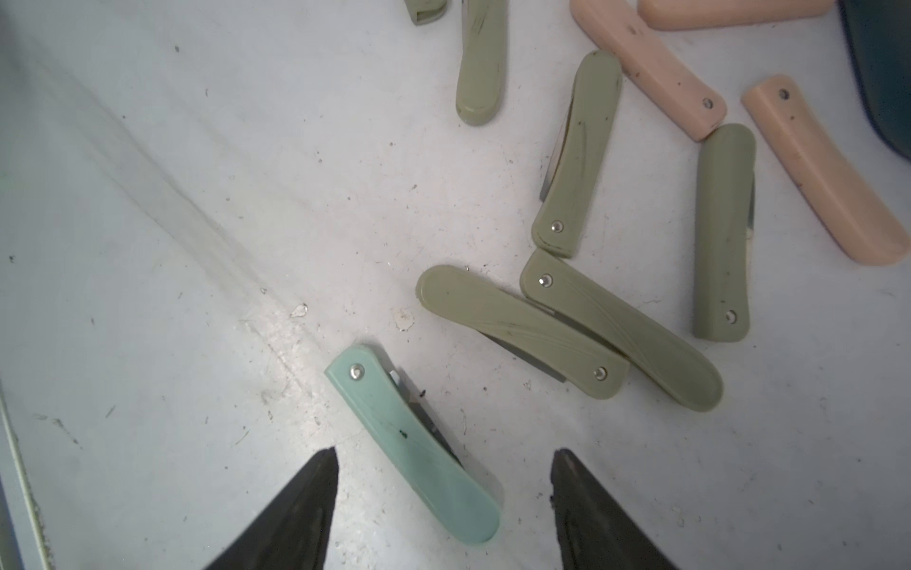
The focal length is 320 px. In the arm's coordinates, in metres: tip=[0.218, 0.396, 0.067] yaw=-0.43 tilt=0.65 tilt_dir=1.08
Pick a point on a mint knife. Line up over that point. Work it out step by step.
Mint knife: pixel (412, 444)
Spot straight below the gripper: (440, 426)
Offset right in the picture ≈ -0.012 m
Offset up in the picture ≈ -0.007 m
Picture right, in the arm's axes = (cos(yaw), sin(yaw)) = (cos(-0.43), sin(-0.43)) = (0.909, -0.417)
Picture up, in the arm's axes = (-sin(yaw), cos(yaw)) = (0.417, 0.909)
Move = offset right × picture right + offset up × picture up = -0.012 × (0.909, -0.417) + (-0.007) × (0.417, 0.909) = (-0.014, -0.001) m
New position = tip + move = (0.218, 0.396) + (-0.014, -0.001) = (0.204, 0.395) m
Length of the move = √((-0.014)² + (-0.001)²) = 0.014 m
Already lined up (within 0.02 m)? 0.014 < 0.02, so yes
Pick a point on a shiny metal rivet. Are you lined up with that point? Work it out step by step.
Shiny metal rivet: pixel (355, 372)
Spot straight below the gripper: (440, 426)
Offset right in the picture ≈ -0.038 m
Offset up in the picture ≈ 0.023 m
Picture right, in the arm's axes = (cos(yaw), sin(yaw)) = (cos(-0.43), sin(-0.43)) = (0.909, -0.417)
Picture up, in the arm's axes = (-sin(yaw), cos(yaw)) = (0.417, 0.909)
Move = offset right × picture right + offset up × picture up = -0.038 × (0.909, -0.417) + 0.023 × (0.417, 0.909) = (-0.025, 0.037) m
New position = tip + move = (0.218, 0.396) + (-0.025, 0.037) = (0.193, 0.433) m
Length of the move = √((-0.025)² + 0.037²) = 0.045 m
Lined up (within 0.02 m)? 0.045 ≥ 0.02, so no
